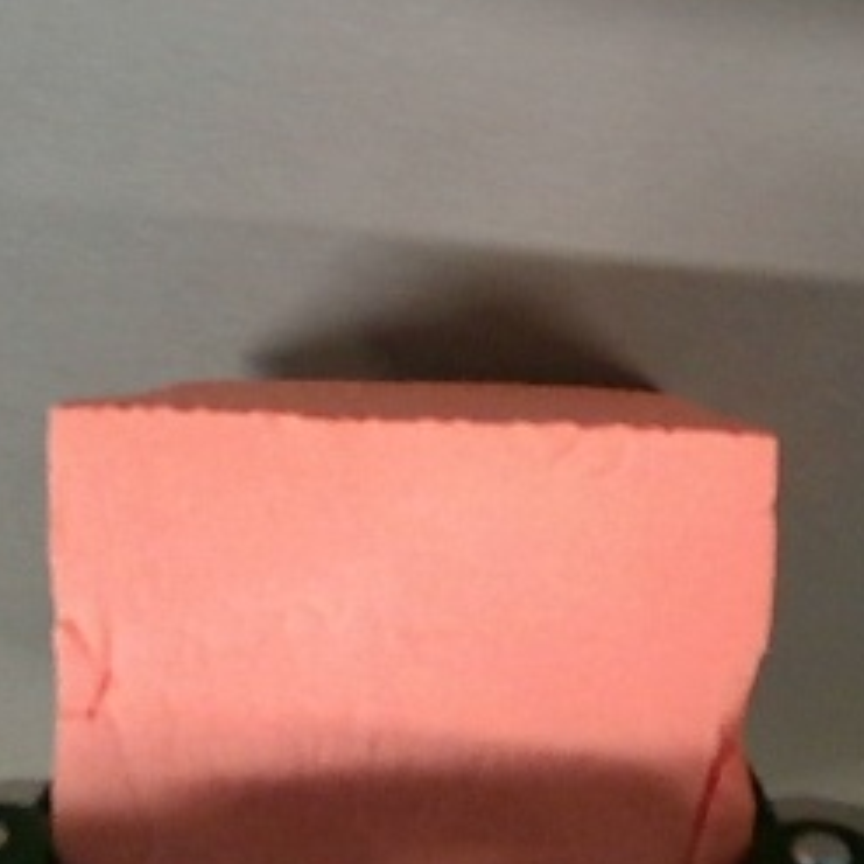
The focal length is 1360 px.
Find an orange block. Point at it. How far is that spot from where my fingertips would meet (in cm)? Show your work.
Where the fingertips would meet: at (422, 769), depth ≈ 16.4 cm
Orange block: at (407, 652), depth ≈ 11.1 cm
Forward = object depth - fingertip depth = 11.1 - 16.4 = -5.3 cm
Right of the fingertips ≈ 0.2 cm
Down from the fingertips ≈ -3.0 cm
Distance = sqrt(forward^2 + right^2 + down^2) = sqrt((-5.3)^2 + 0.2^2 + (-3.0)^2) = 6.1 cm
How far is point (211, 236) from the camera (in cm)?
17.3
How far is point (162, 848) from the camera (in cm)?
11.4
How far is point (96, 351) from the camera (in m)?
0.18
